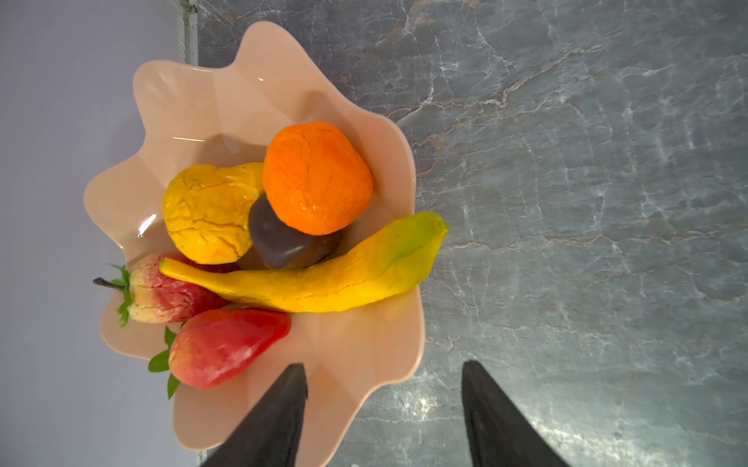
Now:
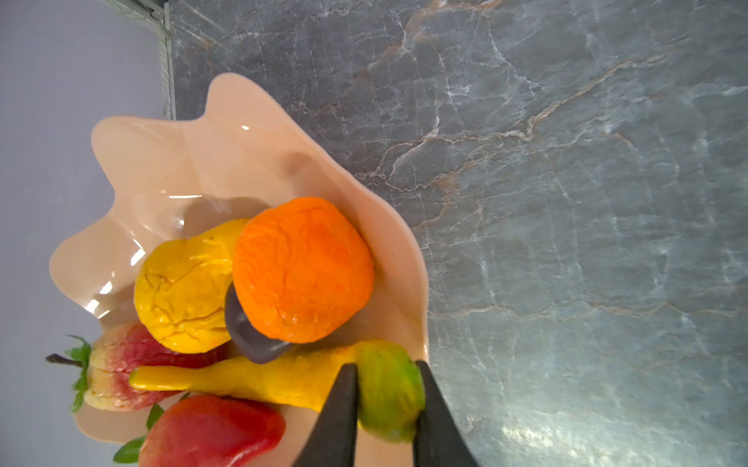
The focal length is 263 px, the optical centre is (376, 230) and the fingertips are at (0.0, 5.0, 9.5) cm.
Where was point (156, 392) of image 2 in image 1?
[188, 303]
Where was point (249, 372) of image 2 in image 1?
[261, 280]
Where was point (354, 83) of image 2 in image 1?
[363, 57]
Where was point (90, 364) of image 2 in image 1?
[130, 283]
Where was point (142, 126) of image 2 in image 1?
[179, 70]
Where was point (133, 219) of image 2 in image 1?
[157, 160]
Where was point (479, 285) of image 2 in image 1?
[461, 225]
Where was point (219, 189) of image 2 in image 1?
[236, 134]
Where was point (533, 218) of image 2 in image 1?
[505, 170]
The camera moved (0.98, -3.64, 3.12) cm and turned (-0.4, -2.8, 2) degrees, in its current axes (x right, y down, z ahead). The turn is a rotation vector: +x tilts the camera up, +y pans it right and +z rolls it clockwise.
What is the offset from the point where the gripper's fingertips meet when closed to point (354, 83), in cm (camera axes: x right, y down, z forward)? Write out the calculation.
In image 1: (363, 57)
Lens distortion: small, but non-square pixels can throw off triangulation
Estimated depth ≈ 16.7 cm
Right of the camera ≈ -1.4 cm
Down from the camera ≈ -8.8 cm
Offset = (right, down, depth) − fingertips = (-1.4, -8.8, 16.7) − (0.0, 5.0, 9.5) = (-1.4, -13.8, 7.2) cm
Between the fingers? no
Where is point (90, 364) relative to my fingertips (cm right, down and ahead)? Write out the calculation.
In image 1: (130, 283)
Lens distortion: small
Without the rotation = (130, 283) rotated by (0.4, 2.8, -2) degrees = (155, 287)
Parallax in y = 287 − 364 = -77 px
Pixels from centre = 287 − 230 = 57 px
Depth = (focal length × move down − pixels from centre × move ahead) / parallax = (263 × (-3.64) − 57 × 3.12) / (-77) = (-957.32 − 177.84) / (-77) = -1135.16 / (-77) = 14.7 cm
Right of the camera ≈ -16.1 cm
Down from the camera ≈ 7.1 cm
Offset = (right, down, depth) − fingertips = (-16.1, 7.1, 14.7) − (0.0, 5.0, 9.5) = (-16.1, 2.1, 5.2) cm
Between the fingers? no
